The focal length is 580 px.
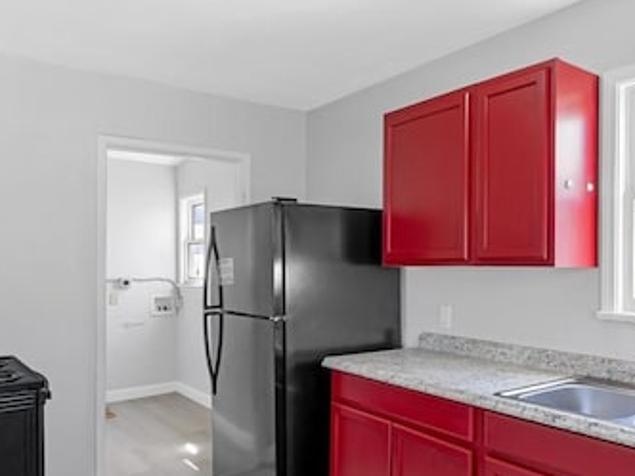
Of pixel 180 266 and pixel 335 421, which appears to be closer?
pixel 335 421

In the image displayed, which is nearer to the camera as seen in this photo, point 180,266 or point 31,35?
point 31,35

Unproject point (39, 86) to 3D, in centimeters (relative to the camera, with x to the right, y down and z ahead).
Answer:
(-149, -81, 334)

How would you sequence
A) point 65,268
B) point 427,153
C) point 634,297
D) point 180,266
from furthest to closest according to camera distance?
point 180,266, point 65,268, point 427,153, point 634,297

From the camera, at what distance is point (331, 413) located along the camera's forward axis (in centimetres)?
281

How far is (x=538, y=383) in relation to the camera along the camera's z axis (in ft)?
7.17

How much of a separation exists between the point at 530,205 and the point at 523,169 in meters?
0.15

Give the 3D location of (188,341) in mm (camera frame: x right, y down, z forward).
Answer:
(-1268, 1045, 5878)

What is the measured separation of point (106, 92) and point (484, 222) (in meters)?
2.36

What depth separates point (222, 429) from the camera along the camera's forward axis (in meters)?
3.31

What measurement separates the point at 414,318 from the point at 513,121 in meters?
1.33

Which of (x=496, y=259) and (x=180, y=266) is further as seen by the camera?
(x=180, y=266)

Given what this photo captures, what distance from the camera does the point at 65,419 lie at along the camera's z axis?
3.30 metres

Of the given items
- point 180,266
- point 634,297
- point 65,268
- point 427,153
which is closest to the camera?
point 634,297

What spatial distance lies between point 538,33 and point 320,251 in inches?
58.0

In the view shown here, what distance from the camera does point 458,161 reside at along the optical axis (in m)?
2.54

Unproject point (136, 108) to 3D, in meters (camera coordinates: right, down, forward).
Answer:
(-1.06, -0.77, 3.62)

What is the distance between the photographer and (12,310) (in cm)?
320

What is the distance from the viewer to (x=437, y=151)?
265 centimetres

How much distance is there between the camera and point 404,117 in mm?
2837

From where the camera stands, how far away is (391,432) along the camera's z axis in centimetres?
240

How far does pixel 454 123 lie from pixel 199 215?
3724 millimetres

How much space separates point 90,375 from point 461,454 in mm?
2249
